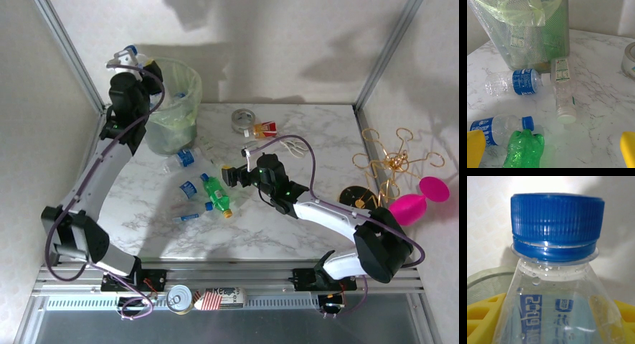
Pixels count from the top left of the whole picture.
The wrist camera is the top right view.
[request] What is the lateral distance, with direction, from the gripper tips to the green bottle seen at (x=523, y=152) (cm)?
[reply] 4 cm left, approximately.
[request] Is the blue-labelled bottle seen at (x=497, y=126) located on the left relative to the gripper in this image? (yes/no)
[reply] yes
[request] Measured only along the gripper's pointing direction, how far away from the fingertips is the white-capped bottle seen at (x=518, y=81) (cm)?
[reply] Roughly 22 cm ahead of the tips.
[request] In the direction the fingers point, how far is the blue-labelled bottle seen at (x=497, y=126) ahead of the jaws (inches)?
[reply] The blue-labelled bottle seen at (x=497, y=126) is 5 in ahead.
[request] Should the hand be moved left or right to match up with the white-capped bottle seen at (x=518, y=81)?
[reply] Left, I think.
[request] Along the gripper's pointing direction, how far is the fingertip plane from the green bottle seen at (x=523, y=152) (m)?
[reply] That'd be 0.08 m.
